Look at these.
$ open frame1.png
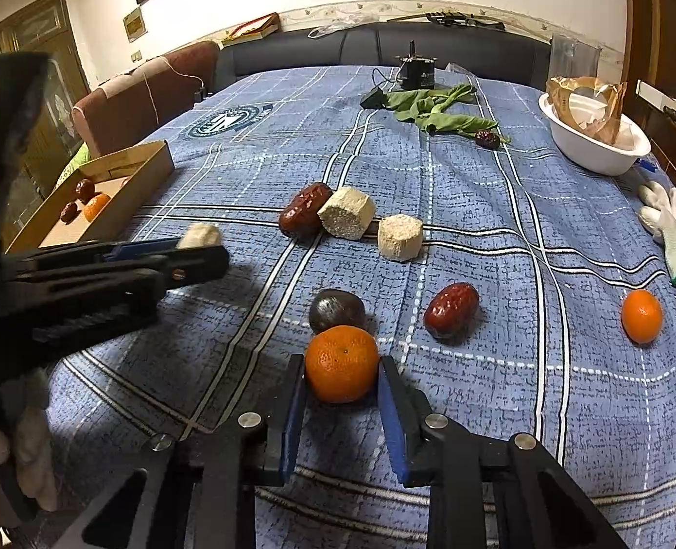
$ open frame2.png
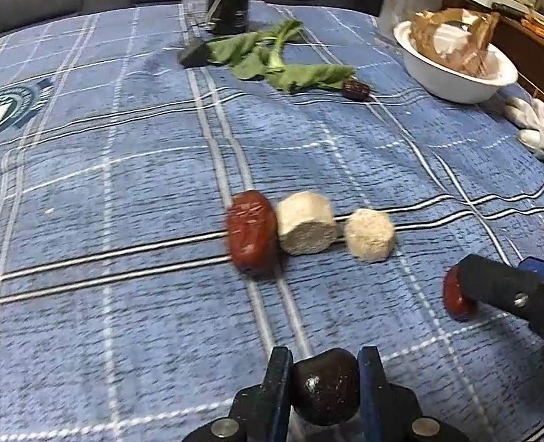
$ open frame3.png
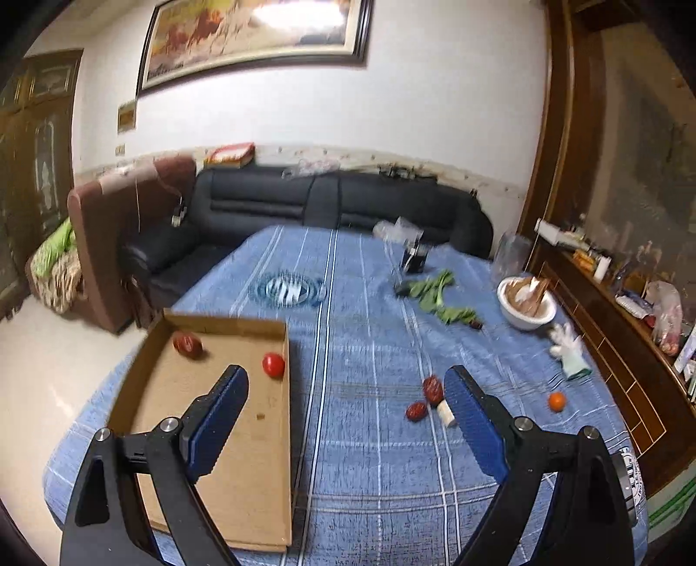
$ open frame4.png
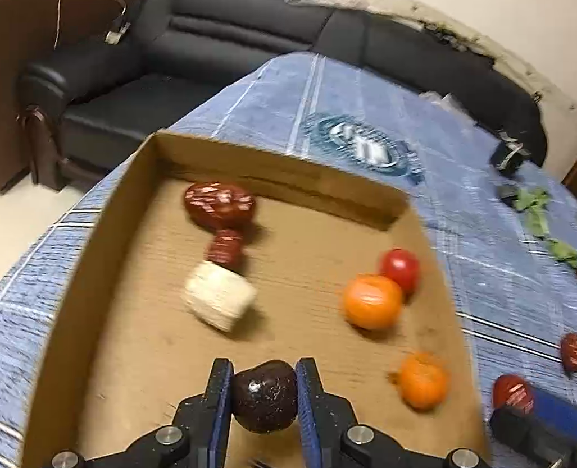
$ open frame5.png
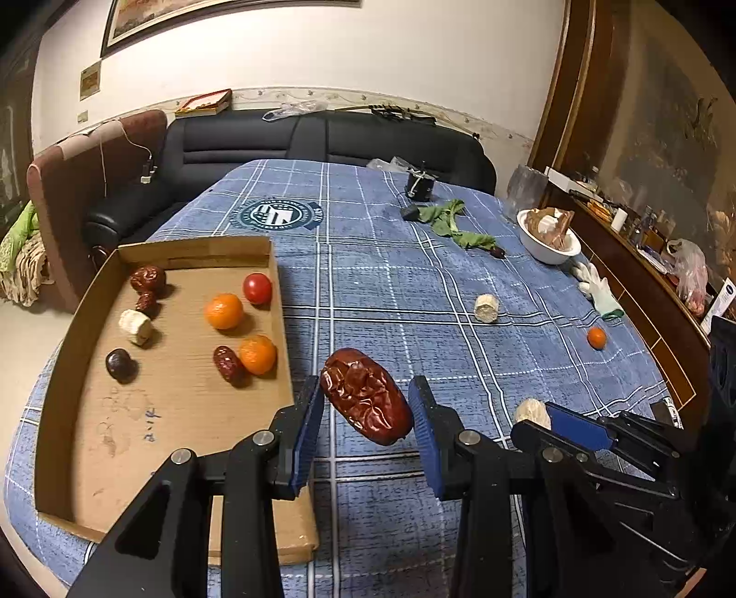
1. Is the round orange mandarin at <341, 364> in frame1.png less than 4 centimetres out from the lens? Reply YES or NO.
NO
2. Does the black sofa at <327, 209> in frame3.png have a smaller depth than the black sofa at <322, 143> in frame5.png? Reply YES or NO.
NO
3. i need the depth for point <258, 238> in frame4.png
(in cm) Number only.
22.8
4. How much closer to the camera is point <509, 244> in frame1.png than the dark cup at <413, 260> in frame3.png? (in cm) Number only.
45.2
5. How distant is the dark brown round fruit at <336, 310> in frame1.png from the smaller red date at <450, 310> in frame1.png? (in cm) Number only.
5.2
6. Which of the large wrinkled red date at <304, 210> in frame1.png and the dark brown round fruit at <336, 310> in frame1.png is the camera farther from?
large wrinkled red date
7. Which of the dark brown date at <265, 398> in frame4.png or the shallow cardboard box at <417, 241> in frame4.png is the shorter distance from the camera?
dark brown date
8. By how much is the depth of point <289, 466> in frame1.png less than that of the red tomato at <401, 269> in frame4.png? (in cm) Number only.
15.6
